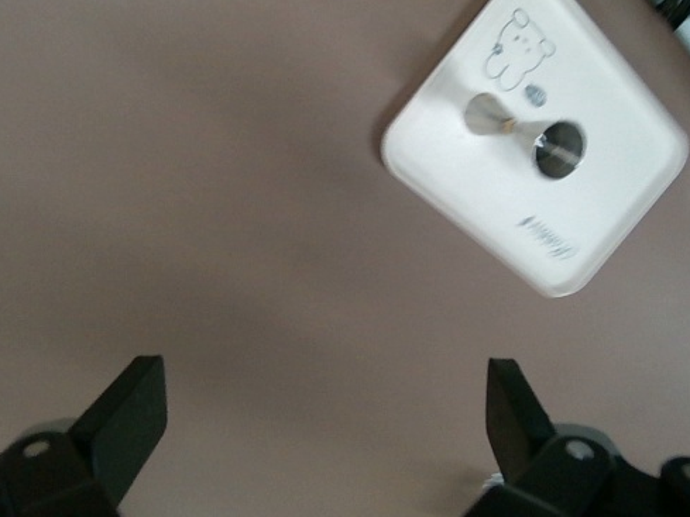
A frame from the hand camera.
Report the metal jigger's offset above or below the gripper's aim line in the end effector's frame. I need it in centimetres.
=> up 7.1
How far ahead of the fingertips is the metal jigger, measured along the gripper's pointing direction (centimetres)? Digits only.
=> 24.8
Work out how far left or right the metal jigger is from the claw. I need it in centimetres.
=> right 15.5
